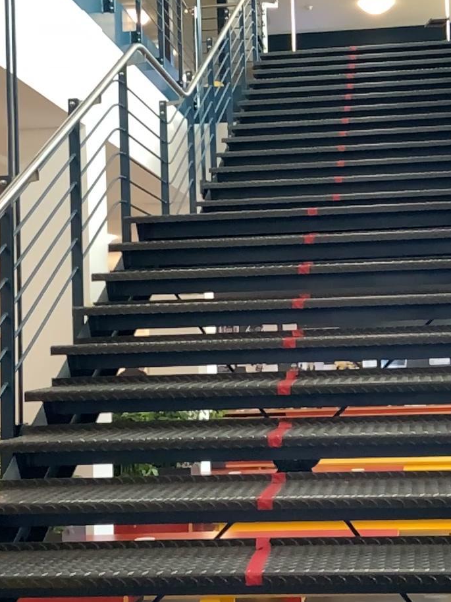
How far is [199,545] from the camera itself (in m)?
3.37

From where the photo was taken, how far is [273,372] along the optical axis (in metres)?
4.32

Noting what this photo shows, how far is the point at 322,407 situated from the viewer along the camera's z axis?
159 inches

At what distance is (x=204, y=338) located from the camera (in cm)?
467

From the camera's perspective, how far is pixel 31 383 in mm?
4409

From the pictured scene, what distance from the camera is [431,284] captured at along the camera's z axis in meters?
4.82

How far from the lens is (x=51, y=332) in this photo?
4697mm

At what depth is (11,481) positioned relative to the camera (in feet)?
12.4

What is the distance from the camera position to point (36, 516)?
3564 mm
